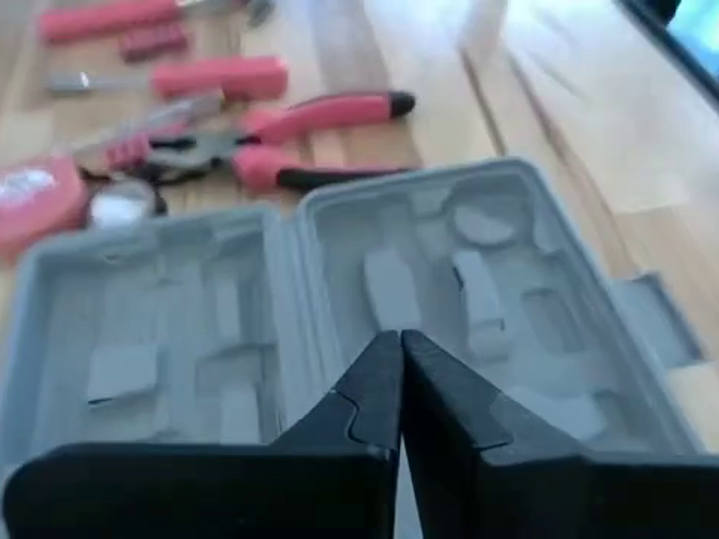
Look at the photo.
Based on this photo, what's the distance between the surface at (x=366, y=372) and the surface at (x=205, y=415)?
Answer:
14.2 cm.
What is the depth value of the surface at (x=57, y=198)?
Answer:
24.9 cm.
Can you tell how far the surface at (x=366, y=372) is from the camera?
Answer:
8.4 cm.
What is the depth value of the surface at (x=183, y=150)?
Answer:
29.6 cm.
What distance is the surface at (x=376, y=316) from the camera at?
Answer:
22.7 cm.
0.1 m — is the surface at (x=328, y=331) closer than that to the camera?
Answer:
No.
